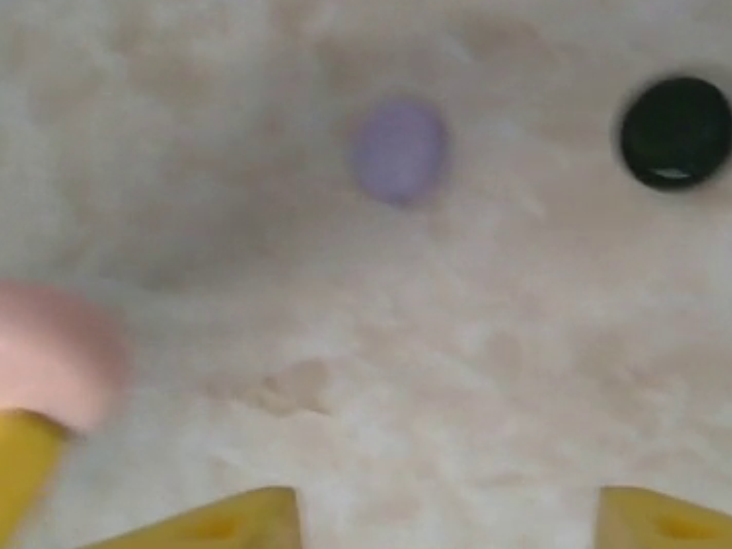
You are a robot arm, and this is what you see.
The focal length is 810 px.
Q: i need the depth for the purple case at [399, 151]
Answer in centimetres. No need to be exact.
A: 38cm
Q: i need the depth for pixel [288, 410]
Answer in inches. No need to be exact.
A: 16in
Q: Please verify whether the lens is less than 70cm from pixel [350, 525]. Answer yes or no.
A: Yes
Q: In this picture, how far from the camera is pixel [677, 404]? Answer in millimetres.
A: 309mm
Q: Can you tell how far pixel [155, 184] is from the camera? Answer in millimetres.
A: 487mm
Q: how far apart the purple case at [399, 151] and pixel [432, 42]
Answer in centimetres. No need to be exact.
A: 7cm
